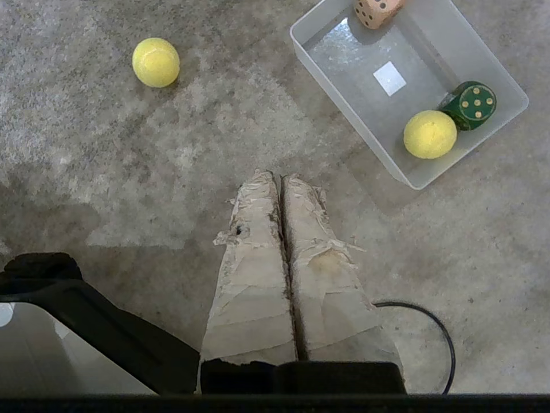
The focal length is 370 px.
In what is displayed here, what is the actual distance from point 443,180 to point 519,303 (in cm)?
22.2

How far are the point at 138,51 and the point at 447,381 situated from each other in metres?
0.665

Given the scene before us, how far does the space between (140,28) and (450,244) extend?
569 millimetres

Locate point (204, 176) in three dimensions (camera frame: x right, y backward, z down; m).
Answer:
(-0.109, -0.556, -0.045)

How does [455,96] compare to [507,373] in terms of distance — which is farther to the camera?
[507,373]

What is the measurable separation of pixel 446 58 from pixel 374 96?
108 millimetres

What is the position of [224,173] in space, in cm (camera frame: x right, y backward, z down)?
(-7.8, -55.6, -5.0)

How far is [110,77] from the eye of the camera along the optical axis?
1.784ft

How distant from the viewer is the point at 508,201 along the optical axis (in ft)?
1.856

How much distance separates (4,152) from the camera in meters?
0.550

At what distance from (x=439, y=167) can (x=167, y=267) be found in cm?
41.9

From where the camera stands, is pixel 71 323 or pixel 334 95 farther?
pixel 334 95

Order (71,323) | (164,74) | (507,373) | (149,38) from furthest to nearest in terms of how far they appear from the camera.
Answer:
1. (507,373)
2. (149,38)
3. (164,74)
4. (71,323)

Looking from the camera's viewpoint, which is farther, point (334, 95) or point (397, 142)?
point (397, 142)

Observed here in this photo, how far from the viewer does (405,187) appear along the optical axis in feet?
1.843

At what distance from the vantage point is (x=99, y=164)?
21.78 inches

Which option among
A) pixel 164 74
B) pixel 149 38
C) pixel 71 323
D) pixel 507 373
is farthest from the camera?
pixel 507 373

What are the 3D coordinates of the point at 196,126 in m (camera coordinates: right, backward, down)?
(-0.121, -0.551, -0.121)

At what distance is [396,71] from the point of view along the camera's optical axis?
0.549 m

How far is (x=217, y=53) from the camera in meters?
0.543

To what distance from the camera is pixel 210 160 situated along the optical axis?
555 mm

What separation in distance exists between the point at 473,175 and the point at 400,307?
0.734 feet

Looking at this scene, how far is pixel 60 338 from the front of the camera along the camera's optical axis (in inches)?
12.40
